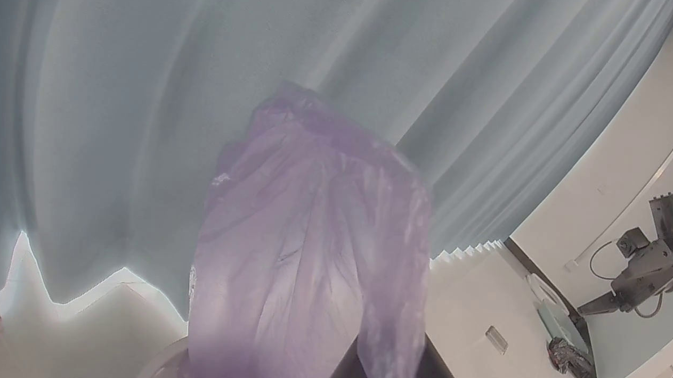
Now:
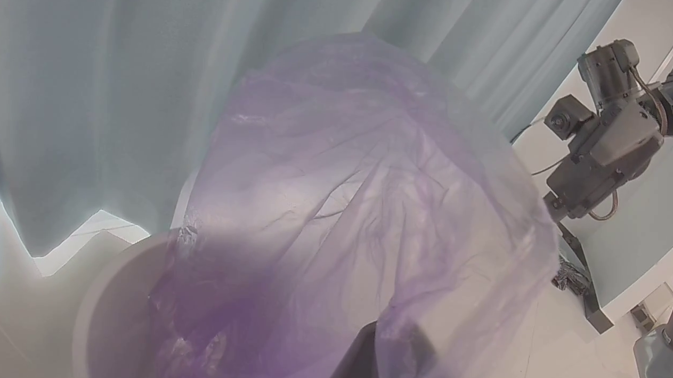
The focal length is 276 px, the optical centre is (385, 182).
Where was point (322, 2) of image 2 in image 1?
[360, 119]
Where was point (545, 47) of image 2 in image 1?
[564, 134]
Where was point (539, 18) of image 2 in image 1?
[560, 111]
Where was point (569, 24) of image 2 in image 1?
[589, 110]
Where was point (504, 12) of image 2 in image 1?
[527, 112]
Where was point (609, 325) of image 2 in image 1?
out of view
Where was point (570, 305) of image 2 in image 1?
out of view
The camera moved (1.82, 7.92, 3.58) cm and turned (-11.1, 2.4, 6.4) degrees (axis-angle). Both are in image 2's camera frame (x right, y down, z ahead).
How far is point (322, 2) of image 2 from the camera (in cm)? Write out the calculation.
Match in image 1: (360, 119)
Lens distortion: too large to triangulate
Depth ~ 30.8 cm
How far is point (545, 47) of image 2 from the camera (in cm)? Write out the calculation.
Match in image 1: (564, 134)
Lens distortion: too large to triangulate
Depth ~ 102.7 cm
